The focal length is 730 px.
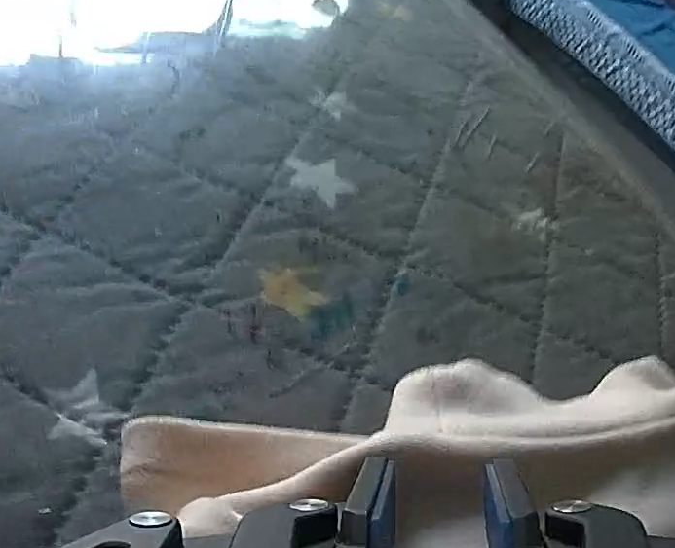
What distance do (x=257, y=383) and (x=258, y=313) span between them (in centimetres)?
2.6

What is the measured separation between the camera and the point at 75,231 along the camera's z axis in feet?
0.738

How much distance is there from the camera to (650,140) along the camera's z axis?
129.7cm

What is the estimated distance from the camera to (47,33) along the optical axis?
29.6 cm

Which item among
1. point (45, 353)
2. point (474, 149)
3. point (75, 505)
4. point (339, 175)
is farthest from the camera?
point (474, 149)

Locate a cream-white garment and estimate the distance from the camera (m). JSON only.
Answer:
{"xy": [533, 423], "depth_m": 0.185}

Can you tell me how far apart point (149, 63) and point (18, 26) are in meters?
0.069

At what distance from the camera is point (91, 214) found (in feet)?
0.760

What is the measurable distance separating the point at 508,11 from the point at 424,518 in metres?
1.560

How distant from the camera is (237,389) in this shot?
0.664 ft

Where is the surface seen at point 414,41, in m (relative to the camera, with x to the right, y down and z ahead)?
(0.040, -0.129, 0.384)

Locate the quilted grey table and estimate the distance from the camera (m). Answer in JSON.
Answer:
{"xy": [46, 200], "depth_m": 0.230}

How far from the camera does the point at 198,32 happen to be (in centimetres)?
32.8

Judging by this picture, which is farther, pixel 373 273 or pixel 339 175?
pixel 339 175

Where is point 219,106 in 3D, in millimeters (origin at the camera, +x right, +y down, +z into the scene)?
(-50, -69, 291)

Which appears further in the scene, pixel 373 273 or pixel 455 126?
pixel 455 126

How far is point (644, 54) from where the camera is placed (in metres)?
1.343

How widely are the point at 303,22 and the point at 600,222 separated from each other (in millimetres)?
182

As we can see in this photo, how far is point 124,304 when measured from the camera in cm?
21.1
